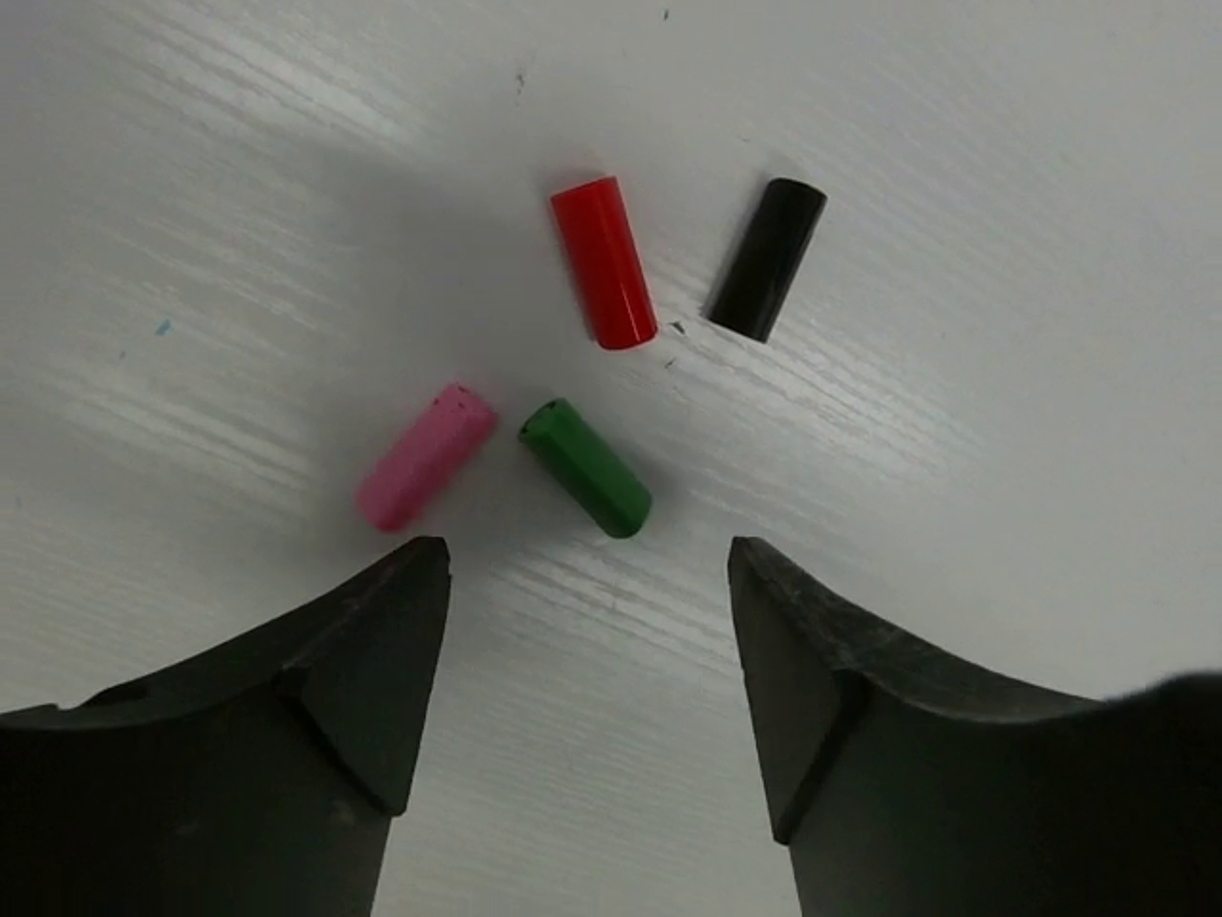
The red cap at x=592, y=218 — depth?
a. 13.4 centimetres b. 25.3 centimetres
a
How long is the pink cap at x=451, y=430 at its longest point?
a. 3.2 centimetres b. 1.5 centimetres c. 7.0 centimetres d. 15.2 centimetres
a
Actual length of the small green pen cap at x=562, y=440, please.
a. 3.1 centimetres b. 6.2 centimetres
a
